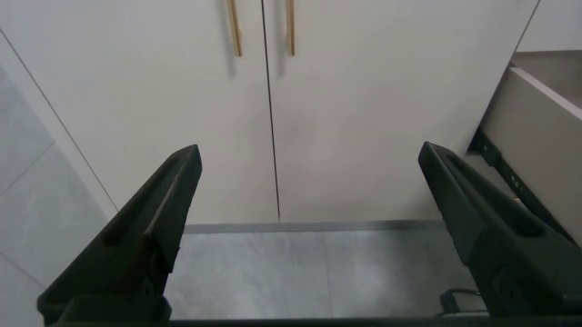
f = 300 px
- Is point <359, 309> at a shallower depth than point <252, 143>?
(1) No
(2) Yes
- 1
- I want to know how far point <574, 63> is from the camera.
(1) 24 cm
(2) 235 cm
(3) 51 cm
(4) 110 cm
- 3
- Does point <332, 193> or point <263, 68> sit farther from the camera?
(1) point <332, 193>
(2) point <263, 68>
- 1
- Camera distance of point <565, 40>?
(1) 105 cm
(2) 48 cm
- 2
